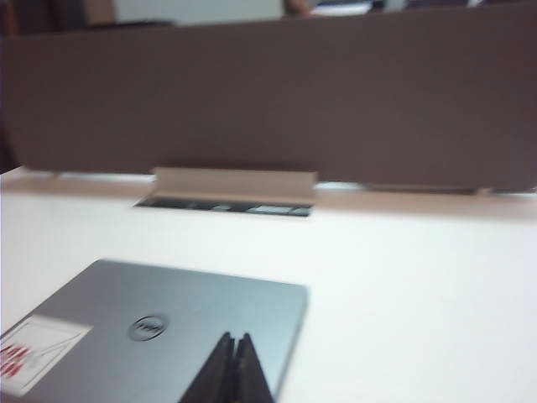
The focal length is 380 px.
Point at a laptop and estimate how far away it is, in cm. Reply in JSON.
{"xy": [127, 333], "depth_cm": 42.5}
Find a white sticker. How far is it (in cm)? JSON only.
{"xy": [39, 342], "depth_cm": 42.0}
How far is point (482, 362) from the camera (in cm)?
38.7
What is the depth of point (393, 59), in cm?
66.5
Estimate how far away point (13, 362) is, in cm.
39.4
